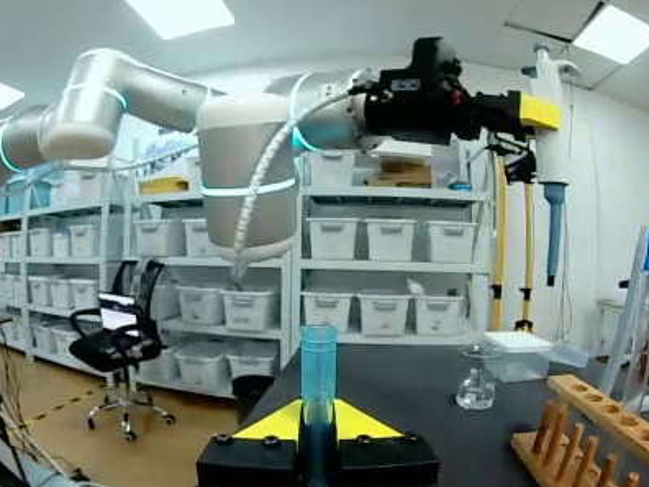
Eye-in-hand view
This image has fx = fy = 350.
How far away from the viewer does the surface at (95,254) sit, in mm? 2160 mm
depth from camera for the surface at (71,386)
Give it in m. 1.909 m
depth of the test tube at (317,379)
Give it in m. 0.101 m
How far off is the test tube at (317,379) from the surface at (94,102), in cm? 53.6 cm
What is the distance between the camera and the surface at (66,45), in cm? 188.5 cm
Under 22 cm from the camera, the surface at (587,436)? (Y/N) N
